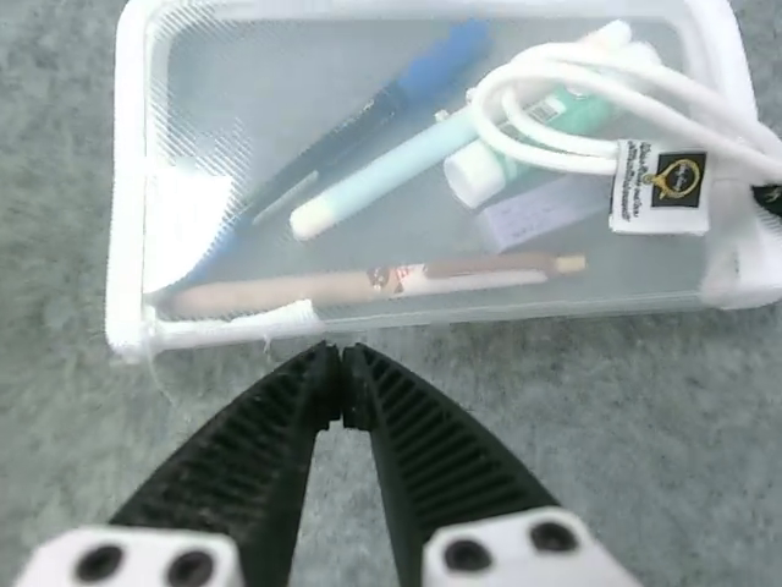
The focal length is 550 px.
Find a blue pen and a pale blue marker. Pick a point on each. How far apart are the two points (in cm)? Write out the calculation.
Blue pen: pixel (368, 116), depth ~ 20.3 cm
Pale blue marker: pixel (391, 165), depth ~ 20.1 cm
Gap across the image ~ 2.0 cm
Depth gap = 20.3 - 20.1 = 0.2 cm
Straight-line distance = sqrt(gap across the image**2 + depth gap**2) = sqrt(2.0**2 + 0.2**2) = 2.0 cm
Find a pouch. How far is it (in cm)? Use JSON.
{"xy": [221, 110], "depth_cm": 20.0}
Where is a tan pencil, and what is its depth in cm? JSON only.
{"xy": [368, 285], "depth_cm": 19.4}
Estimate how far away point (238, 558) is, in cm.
7.5
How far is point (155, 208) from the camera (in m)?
0.184
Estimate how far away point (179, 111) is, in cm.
19.9
